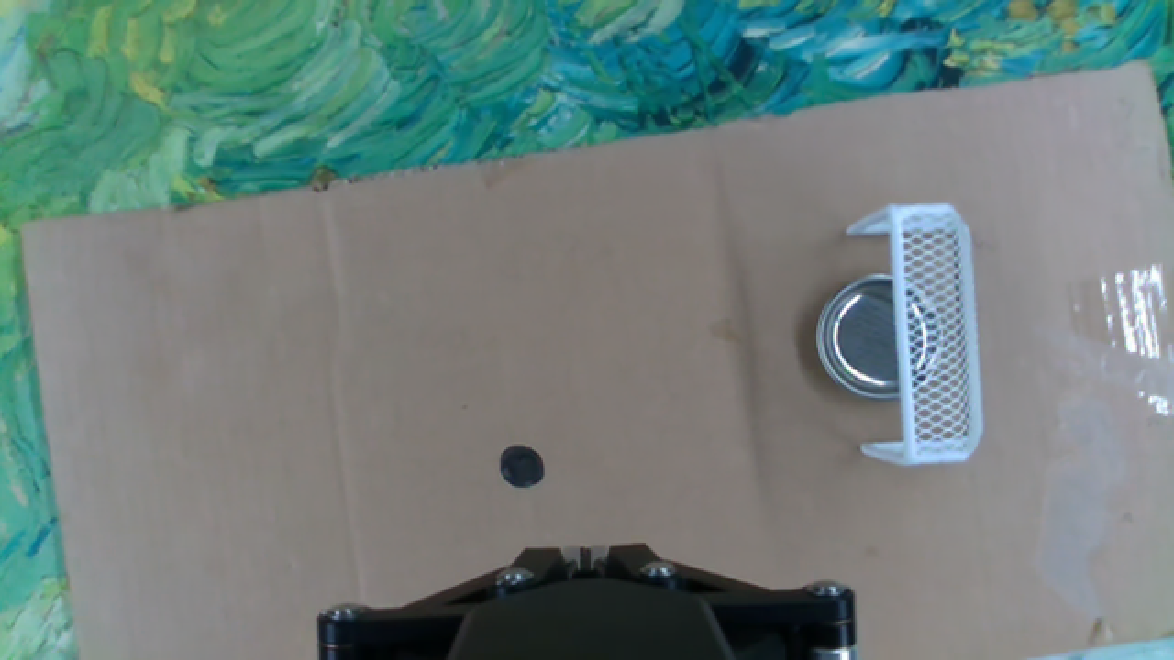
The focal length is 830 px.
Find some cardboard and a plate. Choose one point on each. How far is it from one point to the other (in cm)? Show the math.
Cardboard: pixel (459, 314), depth ≈ 40.0 cm
Plate: pixel (872, 340), depth ≈ 39.6 cm
Difference across the image ≈ 19.8 cm
Depth difference = 40.0 - 39.6 = 0.4 cm
Straight-line distance = √(difference across the image² + depth difference²) = √(19.8² + 0.4²) = 19.8 cm
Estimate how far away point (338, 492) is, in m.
0.396
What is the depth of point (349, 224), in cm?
40.2
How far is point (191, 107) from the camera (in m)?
0.407
